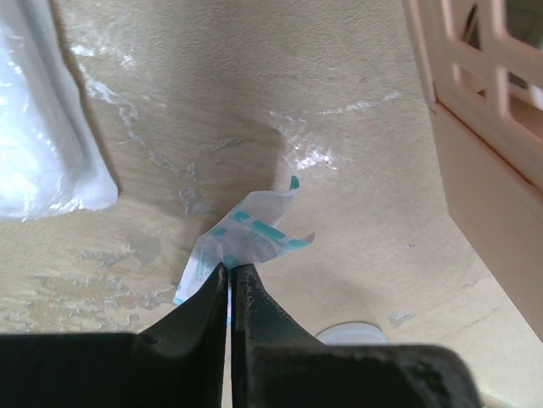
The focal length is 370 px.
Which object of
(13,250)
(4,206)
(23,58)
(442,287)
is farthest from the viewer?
(442,287)

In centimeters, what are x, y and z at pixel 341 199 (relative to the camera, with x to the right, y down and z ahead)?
(2.8, -0.2, 15.1)

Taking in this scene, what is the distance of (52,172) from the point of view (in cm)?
10.8

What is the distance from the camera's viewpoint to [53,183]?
11.0 cm

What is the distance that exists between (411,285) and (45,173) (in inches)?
7.03

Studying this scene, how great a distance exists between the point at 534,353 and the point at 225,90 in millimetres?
305

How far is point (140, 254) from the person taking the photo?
0.16 m

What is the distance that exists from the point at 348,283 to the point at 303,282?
0.080 feet

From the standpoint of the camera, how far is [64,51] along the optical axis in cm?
10.0

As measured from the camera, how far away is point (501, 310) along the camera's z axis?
23.0 centimetres

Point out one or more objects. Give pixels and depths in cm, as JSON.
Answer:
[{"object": "small white-and-teal paper packet", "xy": [248, 234], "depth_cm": 13.5}]

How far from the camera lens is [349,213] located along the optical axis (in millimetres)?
157

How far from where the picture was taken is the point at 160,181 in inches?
5.27

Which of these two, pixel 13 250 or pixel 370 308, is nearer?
pixel 13 250

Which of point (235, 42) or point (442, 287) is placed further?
point (442, 287)

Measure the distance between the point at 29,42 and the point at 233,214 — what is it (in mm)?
83

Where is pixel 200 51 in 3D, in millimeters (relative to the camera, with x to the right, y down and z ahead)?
(-21, -45, 106)

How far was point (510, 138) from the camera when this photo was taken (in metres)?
0.09
